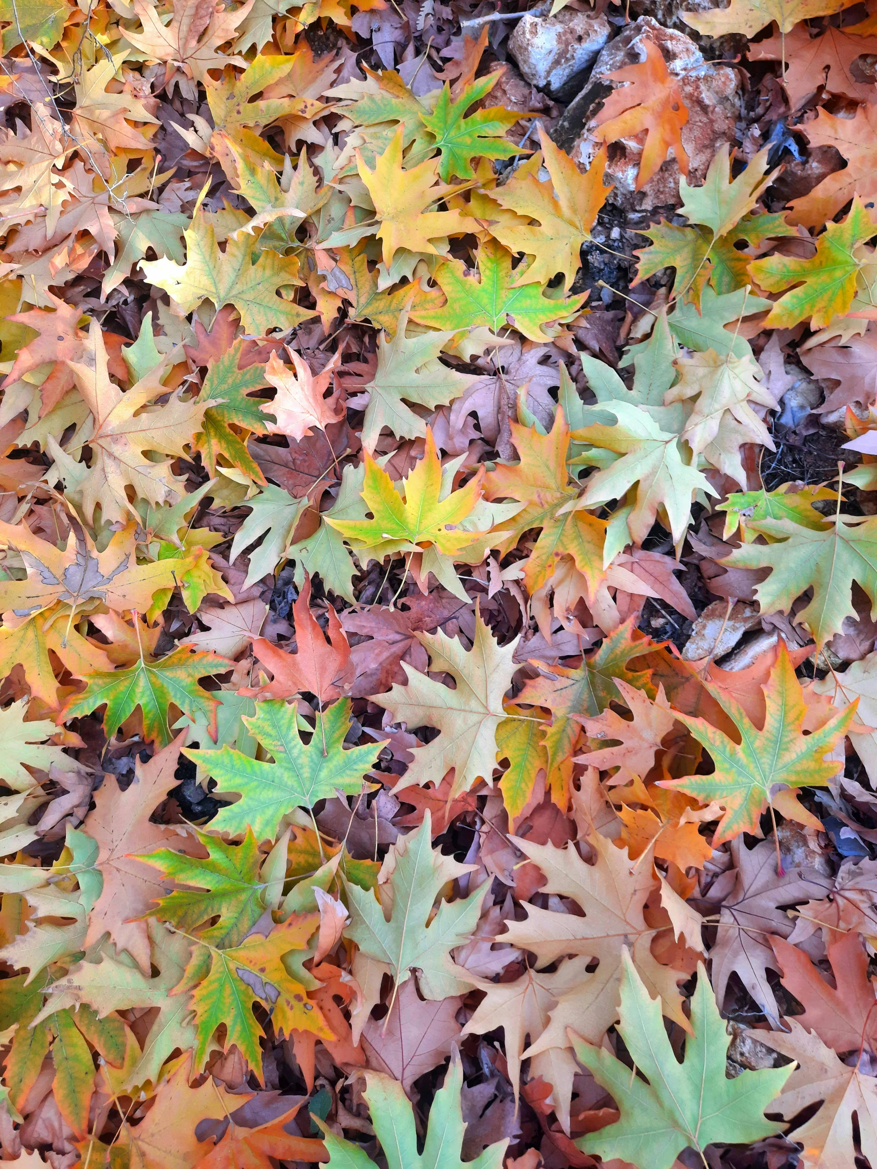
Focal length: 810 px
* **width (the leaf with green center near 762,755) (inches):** 6
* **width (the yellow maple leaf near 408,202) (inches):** 4
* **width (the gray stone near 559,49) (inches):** 3
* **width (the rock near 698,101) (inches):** 6
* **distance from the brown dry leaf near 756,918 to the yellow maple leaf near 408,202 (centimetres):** 69
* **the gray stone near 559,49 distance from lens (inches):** 32
